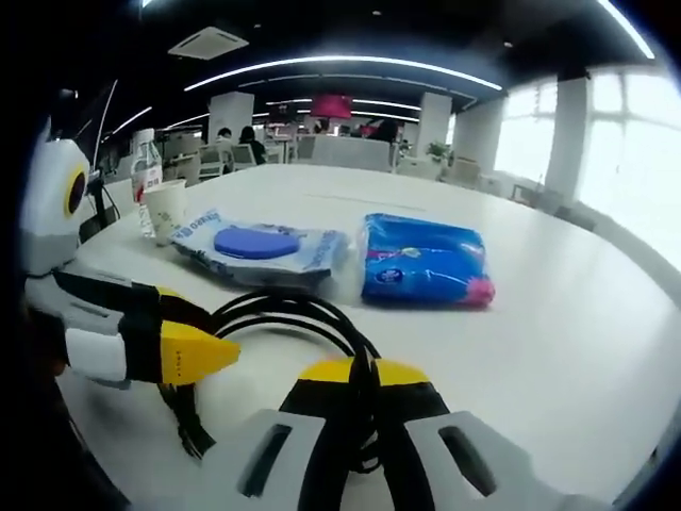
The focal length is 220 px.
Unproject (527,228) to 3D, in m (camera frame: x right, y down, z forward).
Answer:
(0.486, -0.095, 0.535)

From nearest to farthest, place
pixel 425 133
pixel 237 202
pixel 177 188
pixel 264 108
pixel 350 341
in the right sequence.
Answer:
pixel 350 341 < pixel 177 188 < pixel 237 202 < pixel 264 108 < pixel 425 133

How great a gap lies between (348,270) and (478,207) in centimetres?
58.5

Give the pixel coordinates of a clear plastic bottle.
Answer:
(144,181)

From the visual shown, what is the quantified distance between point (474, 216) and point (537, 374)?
1.523 ft

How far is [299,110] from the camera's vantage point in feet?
10.012

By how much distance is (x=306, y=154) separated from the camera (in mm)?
2297

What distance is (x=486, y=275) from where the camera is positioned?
20.1cm

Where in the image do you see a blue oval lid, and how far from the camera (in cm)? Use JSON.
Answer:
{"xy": [261, 250], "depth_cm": 21.6}

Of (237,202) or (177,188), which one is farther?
(237,202)

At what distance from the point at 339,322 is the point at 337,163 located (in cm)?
128.0

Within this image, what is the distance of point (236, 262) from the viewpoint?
0.619ft

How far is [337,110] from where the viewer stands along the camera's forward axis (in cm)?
279.6

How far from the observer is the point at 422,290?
0.188 metres

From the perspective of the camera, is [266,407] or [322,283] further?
[322,283]

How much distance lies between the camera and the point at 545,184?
6.852ft

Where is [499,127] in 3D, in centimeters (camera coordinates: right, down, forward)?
(261.6, -254.8, 317.9)

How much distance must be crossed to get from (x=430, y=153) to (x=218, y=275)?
3676mm

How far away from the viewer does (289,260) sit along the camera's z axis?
0.710 feet

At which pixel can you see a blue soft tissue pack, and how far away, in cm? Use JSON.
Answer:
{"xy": [422, 266], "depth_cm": 19.7}

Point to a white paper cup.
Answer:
(166, 210)
